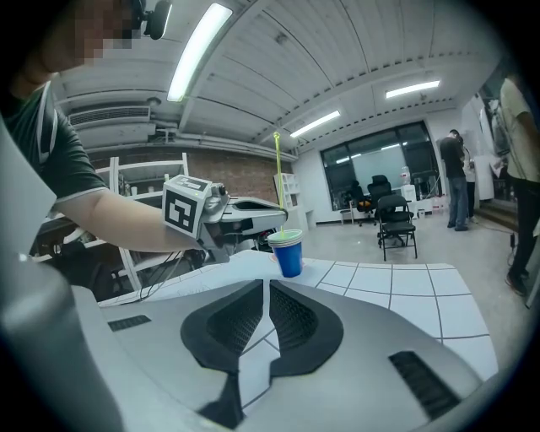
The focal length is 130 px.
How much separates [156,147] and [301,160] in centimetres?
435.6

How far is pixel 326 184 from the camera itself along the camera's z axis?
4.05 meters

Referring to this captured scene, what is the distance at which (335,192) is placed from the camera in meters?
3.99

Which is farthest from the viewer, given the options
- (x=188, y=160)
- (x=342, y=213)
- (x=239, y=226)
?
(x=342, y=213)

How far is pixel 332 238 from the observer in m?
2.70

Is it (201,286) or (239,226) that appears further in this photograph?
(201,286)

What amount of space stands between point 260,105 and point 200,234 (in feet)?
9.19

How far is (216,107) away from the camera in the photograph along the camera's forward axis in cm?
176.4

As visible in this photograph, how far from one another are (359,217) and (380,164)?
172.4cm

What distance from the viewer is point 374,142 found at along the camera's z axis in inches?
112.59

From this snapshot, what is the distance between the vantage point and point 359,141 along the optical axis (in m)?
3.16

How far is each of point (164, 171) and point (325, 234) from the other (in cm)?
359.6

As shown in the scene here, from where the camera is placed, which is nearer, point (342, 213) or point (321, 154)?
point (342, 213)

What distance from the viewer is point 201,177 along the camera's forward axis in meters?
2.35

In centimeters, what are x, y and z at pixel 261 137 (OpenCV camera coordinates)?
(-15.1, -206.1, 299.0)

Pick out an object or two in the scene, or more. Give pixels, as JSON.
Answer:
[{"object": "white gridded mat", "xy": [396, 283]}, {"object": "stick", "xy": [278, 165]}]

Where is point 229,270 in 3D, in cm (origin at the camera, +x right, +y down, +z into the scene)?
(-10.8, 15.2, 34.2)

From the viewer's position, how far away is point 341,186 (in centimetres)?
383.1
